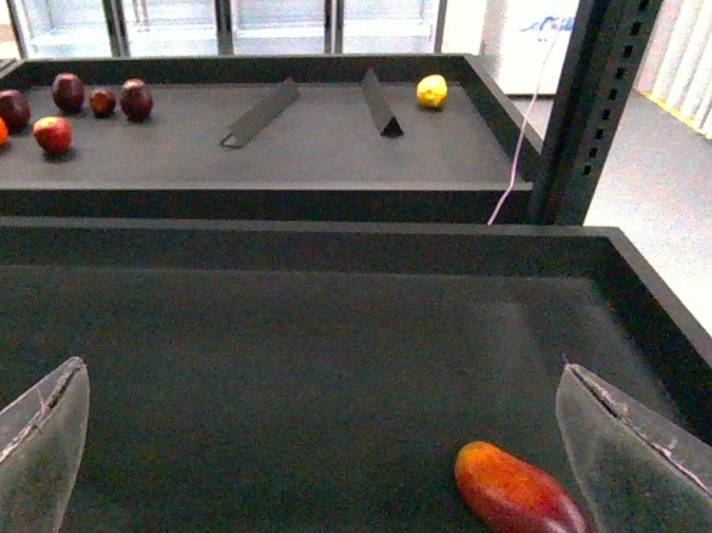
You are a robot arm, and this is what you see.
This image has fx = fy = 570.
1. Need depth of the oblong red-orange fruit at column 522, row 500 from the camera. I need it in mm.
466 millimeters from the camera.
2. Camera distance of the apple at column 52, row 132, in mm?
Somewhere near 1154 millimeters.
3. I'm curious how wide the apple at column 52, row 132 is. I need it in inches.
Looks like 2.9 inches.
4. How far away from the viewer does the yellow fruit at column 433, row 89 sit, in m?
I'd estimate 1.276 meters.
